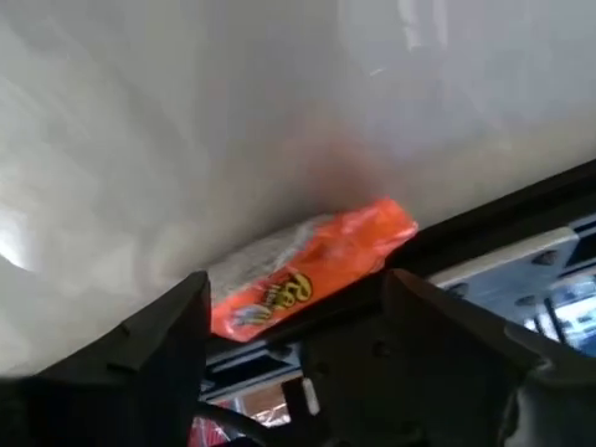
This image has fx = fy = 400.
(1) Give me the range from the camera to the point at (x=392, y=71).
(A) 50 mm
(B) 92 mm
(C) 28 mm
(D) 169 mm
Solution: B
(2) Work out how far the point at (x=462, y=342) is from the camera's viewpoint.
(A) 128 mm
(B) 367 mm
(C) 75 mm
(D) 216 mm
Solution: C
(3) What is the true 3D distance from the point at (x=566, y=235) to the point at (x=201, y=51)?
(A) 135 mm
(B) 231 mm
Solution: A
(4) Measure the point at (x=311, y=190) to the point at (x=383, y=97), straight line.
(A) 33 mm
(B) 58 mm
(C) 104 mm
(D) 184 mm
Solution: A
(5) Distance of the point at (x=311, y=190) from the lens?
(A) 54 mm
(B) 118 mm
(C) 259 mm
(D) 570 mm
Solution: B
